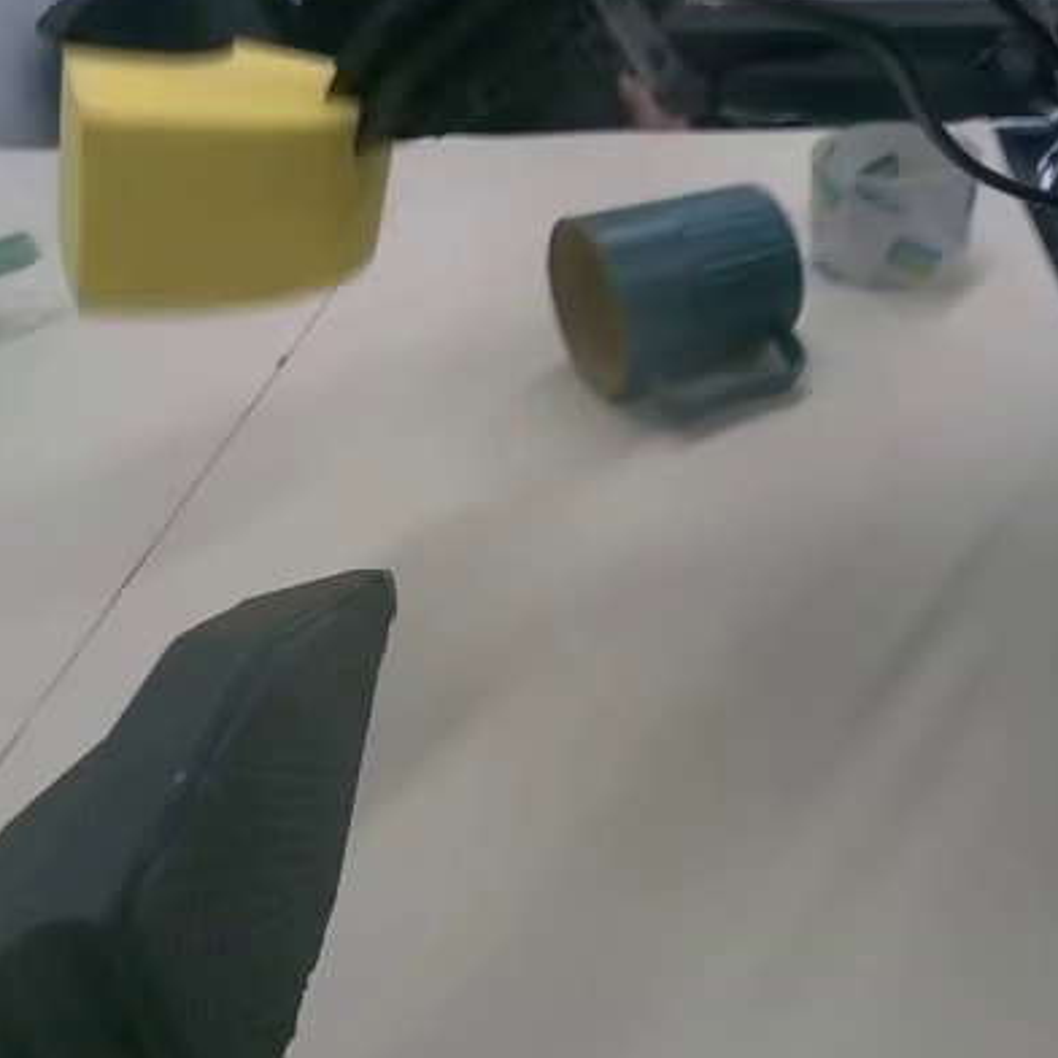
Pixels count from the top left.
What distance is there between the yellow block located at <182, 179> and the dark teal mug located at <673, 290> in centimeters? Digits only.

22

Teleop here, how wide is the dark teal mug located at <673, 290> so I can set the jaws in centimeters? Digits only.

11

